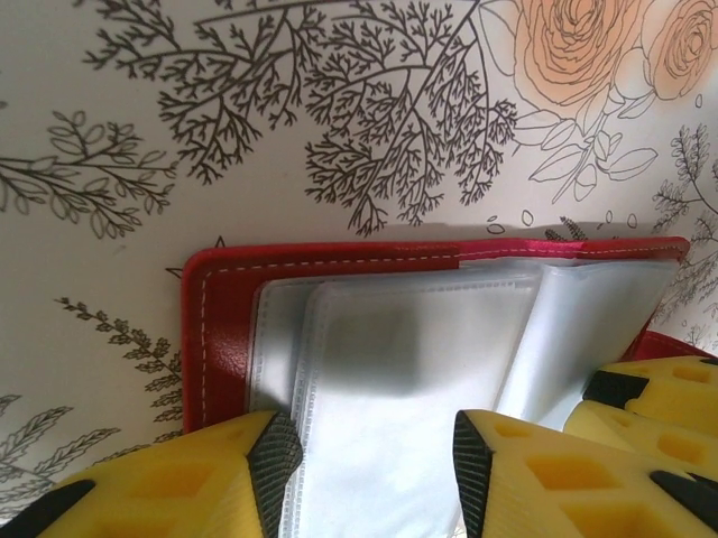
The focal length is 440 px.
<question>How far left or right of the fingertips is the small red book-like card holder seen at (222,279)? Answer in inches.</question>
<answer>I'd say 1 inch to the left.</answer>
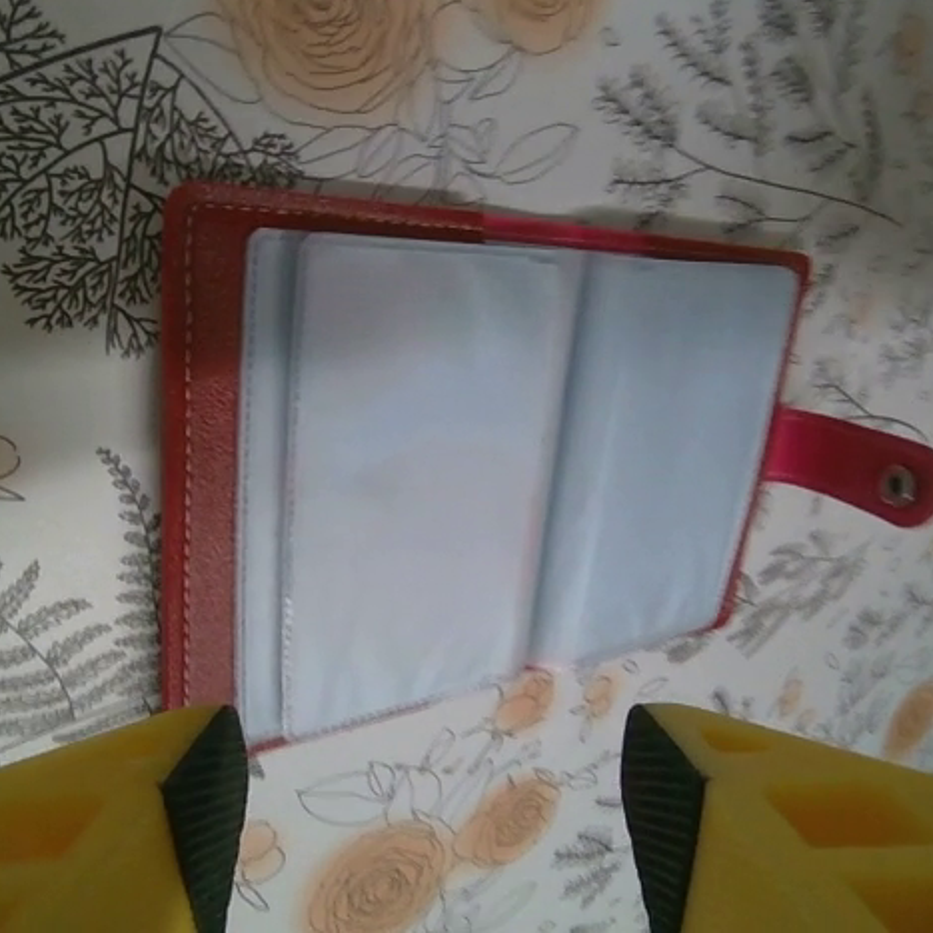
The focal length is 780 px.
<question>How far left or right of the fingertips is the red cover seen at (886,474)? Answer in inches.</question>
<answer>I'd say 4 inches to the right.</answer>
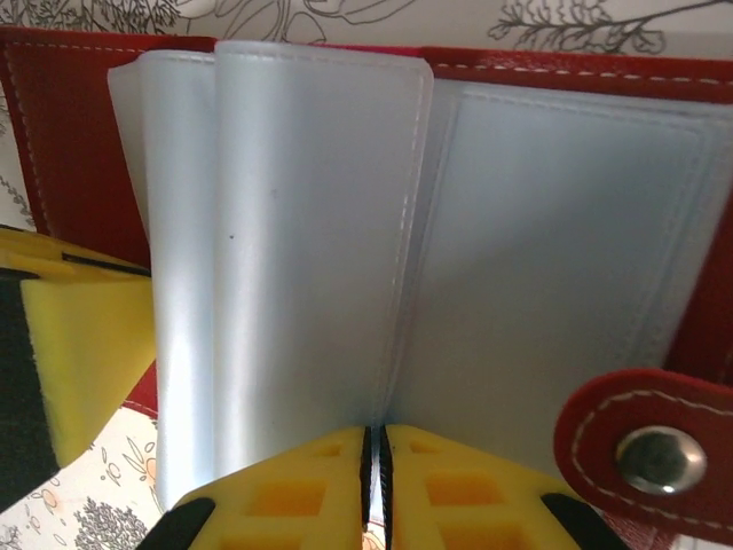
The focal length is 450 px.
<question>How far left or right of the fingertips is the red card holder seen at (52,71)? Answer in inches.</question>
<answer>I'd say 3 inches to the left.</answer>
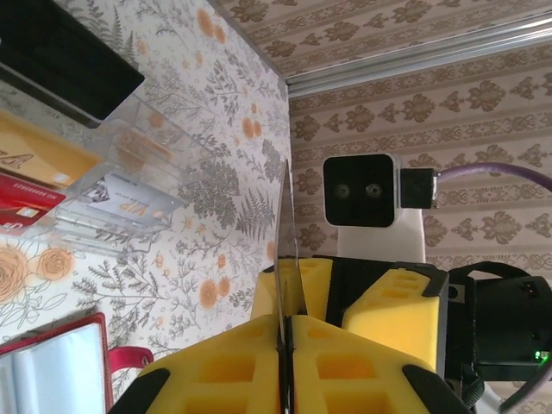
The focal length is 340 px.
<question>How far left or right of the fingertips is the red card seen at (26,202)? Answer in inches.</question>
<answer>I'd say 7 inches to the left.</answer>
